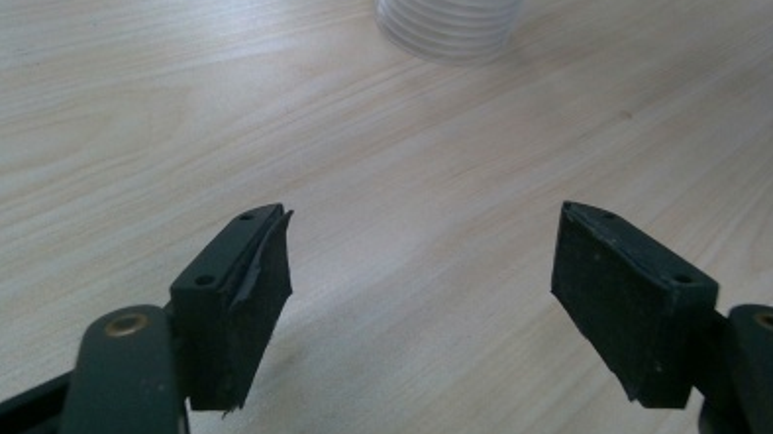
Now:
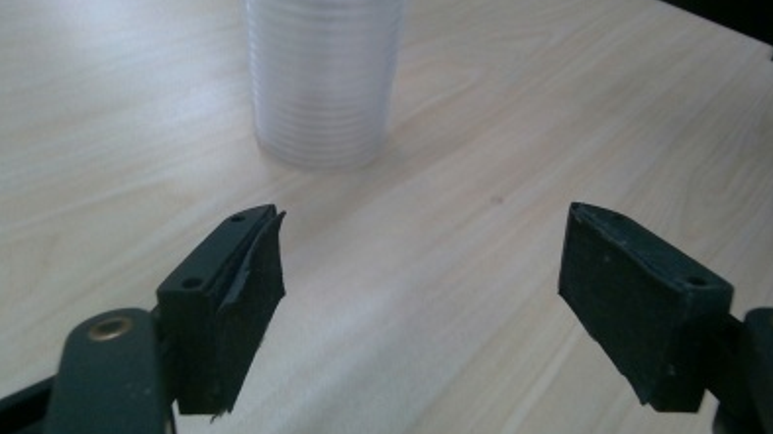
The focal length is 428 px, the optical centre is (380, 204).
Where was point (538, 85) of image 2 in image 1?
[674, 0]
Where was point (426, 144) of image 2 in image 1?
[551, 47]
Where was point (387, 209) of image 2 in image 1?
[511, 107]
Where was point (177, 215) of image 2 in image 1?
[298, 85]
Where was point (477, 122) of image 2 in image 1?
[606, 32]
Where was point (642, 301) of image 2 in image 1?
on the gripper
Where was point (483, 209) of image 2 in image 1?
[611, 121]
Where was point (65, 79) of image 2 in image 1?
out of view
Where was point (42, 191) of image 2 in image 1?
[165, 46]
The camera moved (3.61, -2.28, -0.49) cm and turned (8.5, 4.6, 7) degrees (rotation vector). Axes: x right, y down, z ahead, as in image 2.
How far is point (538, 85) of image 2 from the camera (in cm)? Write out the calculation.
Same point in image 1: (674, 0)
Lens distortion: small
With the camera's turn undone = (674, 0) rotated by (-8.5, -4.6, -7) degrees = (591, 52)
Disparity in x = 591 - 538 = 53 px
Pixels from centre = 591 - 380 = 211 px
Depth = (focal length * move right - pixels from centre * move ahead) / disparity = (428 * 3.61 - 211 * (-0.49)) / 53 = (1545.08 - (-103.39)) / 53 = 1648.47 / 53 = 31.1 cm
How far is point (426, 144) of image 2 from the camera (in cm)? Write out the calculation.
Same point in image 1: (551, 47)
Lens distortion: small
With the camera's turn undone = (551, 47) rotated by (-8.5, -4.6, -7) degrees = (491, 103)
Disparity in x = 491 - 426 = 65 px
Pixels from centre = 491 - 380 = 111 px
Depth = (focal length * move right - pixels from centre * move ahead) / disparity = (428 * 3.61 - 111 * (-0.49)) / 65 = (1545.08 - (-54.39)) / 65 = 1599.47 / 65 = 24.6 cm
